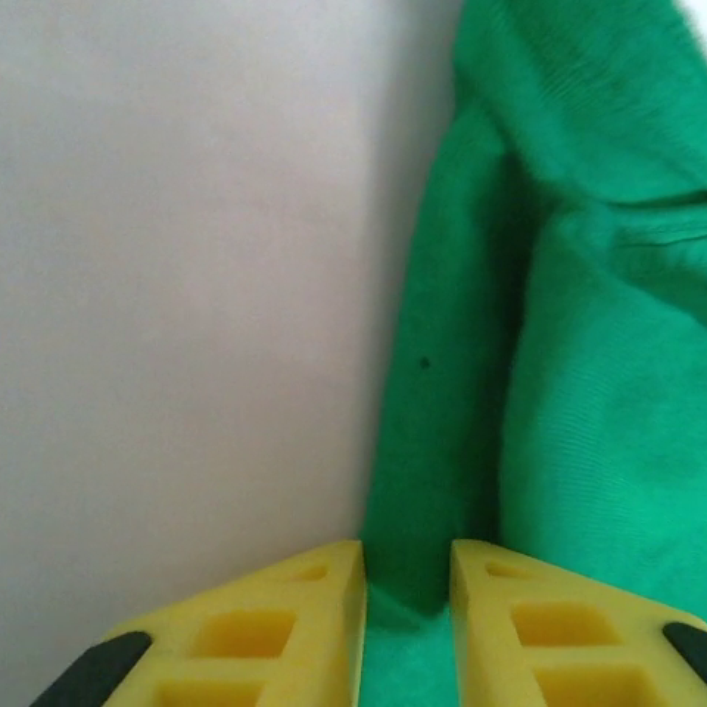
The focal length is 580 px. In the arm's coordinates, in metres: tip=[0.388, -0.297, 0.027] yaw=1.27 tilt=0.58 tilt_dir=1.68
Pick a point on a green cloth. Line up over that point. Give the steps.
Green cloth: at (626, 401)
Spot straight below the gripper: (406, 568)
Offset right in the image ≈ 0.035 m
Offset up in the image ≈ 0.026 m
Image right, in the arm's axes = (cos(yaw), sin(yaw)) = (cos(1.27), sin(1.27)) = (0.296, 0.955)
Image up, in the arm's axes = (-sin(yaw), cos(yaw)) = (-0.955, 0.296)
Move = offset right × image right + offset up × image up = 0.035 × (0.296, 0.955) + 0.026 × (-0.955, 0.296) = (-0.014, 0.041) m
New position = tip + move = (0.388, -0.297) + (-0.014, 0.041) = (0.374, -0.256) m
Distance to move = √((-0.014)² + 0.041²) = 0.043 m
Lined up to begin with (within 0.02 m)? 0.043 ≥ 0.02, so no
